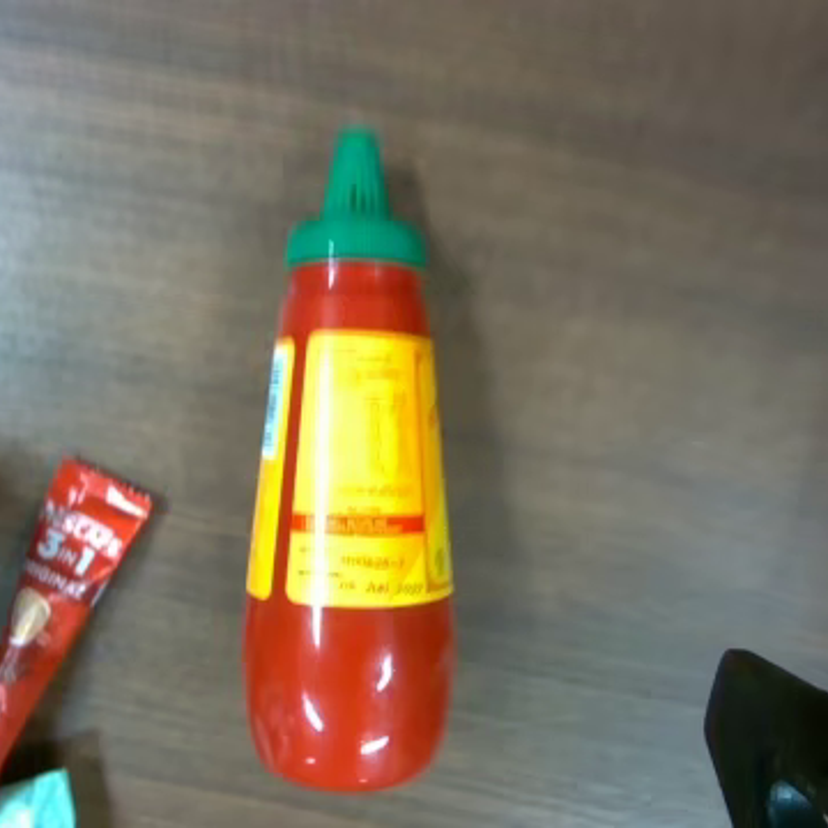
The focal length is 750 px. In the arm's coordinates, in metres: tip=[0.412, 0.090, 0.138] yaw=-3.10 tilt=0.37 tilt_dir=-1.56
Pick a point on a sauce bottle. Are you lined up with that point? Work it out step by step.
Sauce bottle: pixel (355, 541)
Spot straight below the gripper: (345, 521)
Offset right in the image ≈ 0.003 m
Offset up in the image ≈ -0.005 m
Image right, in the arm's axes = (cos(yaw), sin(yaw)) = (cos(-3.10), sin(-3.10)) = (-0.999, -0.042)
Image up, in the arm's axes = (-sin(yaw), cos(yaw)) = (0.042, -0.999)
Move = offset right × image right + offset up × image up = 0.003 × (-0.999, -0.042) + (-0.005) × (0.042, -0.999) = (-0.003, 0.005) m
Goal = tip + move = (0.412, 0.090) + (-0.003, 0.005) = (0.409, 0.095) m
Distance to move = √((-0.003)² + 0.005²) = 0.006 m
Lined up (within 0.02 m)? 0.006 < 0.02, so yes
